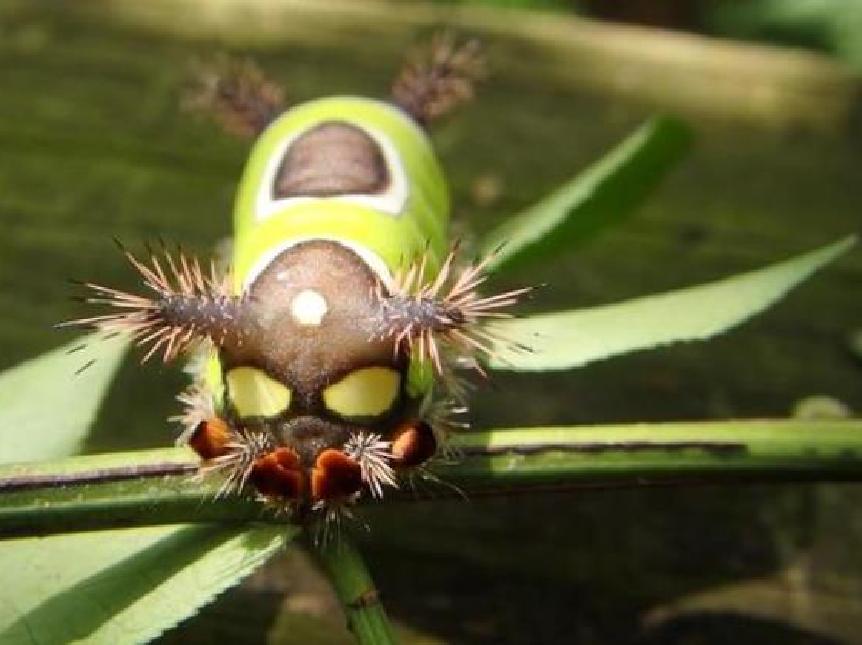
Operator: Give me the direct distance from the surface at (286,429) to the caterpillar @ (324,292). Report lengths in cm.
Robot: I'd say 0.5 centimeters.
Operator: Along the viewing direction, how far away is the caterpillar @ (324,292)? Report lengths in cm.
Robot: Estimated at 8.8 centimeters.
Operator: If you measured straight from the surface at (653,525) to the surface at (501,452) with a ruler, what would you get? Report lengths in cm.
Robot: Estimated: 2.1 centimeters.
